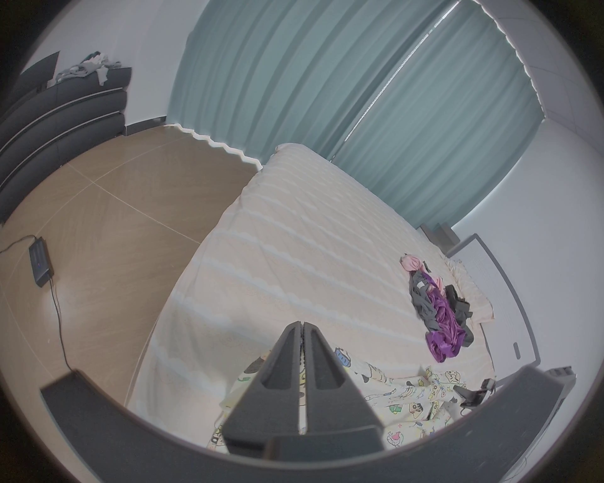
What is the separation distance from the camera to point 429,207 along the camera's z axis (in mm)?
1503

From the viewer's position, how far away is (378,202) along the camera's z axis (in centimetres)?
105.3

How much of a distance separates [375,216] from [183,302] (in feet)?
2.730

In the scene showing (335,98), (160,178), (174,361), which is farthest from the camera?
(335,98)

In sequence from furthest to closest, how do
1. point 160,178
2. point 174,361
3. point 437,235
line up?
point 437,235
point 160,178
point 174,361

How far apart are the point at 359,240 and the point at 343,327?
1.040 feet

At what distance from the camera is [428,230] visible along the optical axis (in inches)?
67.52

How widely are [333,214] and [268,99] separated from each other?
1208mm

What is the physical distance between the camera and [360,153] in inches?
48.40

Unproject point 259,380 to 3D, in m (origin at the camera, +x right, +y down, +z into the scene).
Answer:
(-0.015, 0.052, 0.048)

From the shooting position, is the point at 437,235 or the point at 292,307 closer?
the point at 292,307

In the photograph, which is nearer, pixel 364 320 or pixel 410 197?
pixel 364 320

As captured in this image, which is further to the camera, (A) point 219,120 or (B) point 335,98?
(A) point 219,120

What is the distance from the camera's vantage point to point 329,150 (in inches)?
50.10

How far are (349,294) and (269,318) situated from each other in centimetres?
19.1

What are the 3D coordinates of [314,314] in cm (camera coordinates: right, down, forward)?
(2.2, 12.5, 26.5)

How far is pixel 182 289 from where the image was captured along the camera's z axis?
210 millimetres

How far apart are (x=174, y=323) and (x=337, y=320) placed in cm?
25.8

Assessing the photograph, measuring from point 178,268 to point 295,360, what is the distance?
2.288ft

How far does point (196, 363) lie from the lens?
0.139 meters

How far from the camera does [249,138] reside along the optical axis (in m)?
1.270

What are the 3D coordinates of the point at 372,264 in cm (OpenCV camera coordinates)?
(21.6, 7.0, 46.9)

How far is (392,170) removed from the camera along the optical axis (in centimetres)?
128.9
